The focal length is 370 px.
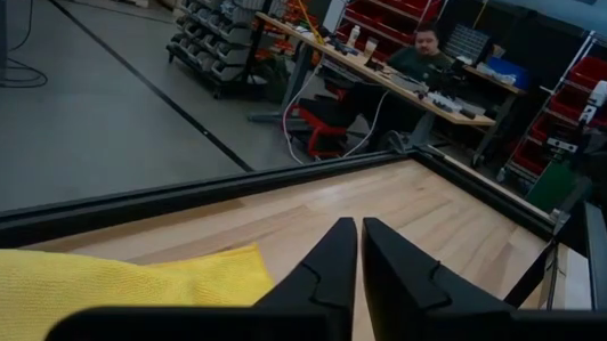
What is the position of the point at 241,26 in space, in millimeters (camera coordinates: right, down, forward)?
(-564, -1328, 3471)

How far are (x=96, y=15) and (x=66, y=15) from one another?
1.416 ft

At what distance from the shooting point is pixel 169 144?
247.2cm

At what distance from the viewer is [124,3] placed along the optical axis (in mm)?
5415

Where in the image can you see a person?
(425, 48)

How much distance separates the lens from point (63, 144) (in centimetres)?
206.0

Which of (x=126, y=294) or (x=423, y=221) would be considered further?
(x=423, y=221)

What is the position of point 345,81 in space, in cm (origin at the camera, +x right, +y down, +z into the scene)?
(37.1, -77.5, 321.2)

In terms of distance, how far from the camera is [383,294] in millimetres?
84

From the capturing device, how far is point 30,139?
6.535 ft

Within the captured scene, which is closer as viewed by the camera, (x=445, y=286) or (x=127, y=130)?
(x=445, y=286)

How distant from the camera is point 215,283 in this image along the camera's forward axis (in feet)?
0.972

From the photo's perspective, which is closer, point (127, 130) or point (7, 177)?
point (7, 177)

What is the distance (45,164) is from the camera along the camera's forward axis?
1.850 meters

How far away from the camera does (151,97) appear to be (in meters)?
3.000

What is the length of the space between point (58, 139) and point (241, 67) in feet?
6.297

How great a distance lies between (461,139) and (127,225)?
4909mm

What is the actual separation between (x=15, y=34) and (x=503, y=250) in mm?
3891
